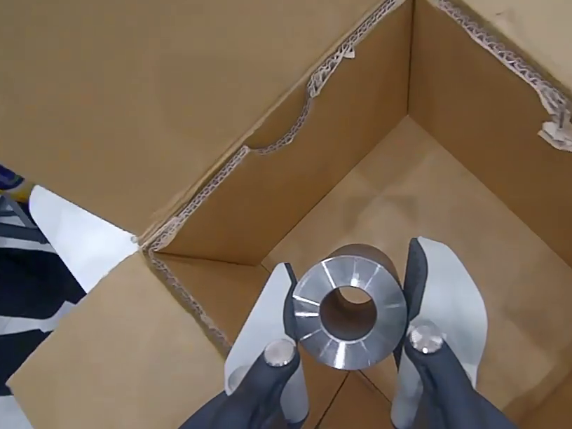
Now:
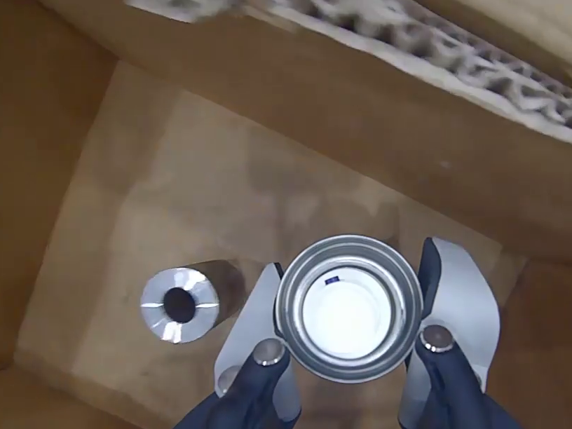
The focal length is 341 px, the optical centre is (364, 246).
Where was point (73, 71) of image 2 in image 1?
[395, 117]
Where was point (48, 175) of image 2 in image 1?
[352, 165]
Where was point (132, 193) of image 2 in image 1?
[385, 192]
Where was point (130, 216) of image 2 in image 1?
[379, 204]
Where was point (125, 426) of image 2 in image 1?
hidden
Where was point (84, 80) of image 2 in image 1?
[394, 123]
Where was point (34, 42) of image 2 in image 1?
[398, 100]
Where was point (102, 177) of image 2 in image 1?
[371, 176]
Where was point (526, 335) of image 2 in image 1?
out of view
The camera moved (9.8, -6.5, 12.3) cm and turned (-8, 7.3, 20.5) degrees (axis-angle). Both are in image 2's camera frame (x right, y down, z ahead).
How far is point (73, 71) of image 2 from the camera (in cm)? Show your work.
Same point in image 1: (395, 117)
Lens distortion: too large to triangulate
Depth ≈ 17.8 cm
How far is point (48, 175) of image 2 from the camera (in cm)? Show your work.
Same point in image 1: (352, 165)
Lens distortion: too large to triangulate
Depth ≈ 19.3 cm
